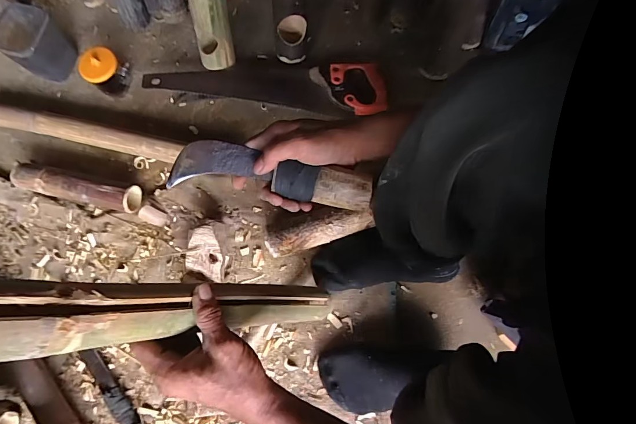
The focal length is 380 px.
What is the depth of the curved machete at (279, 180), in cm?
43.7
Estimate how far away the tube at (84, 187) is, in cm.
77.5
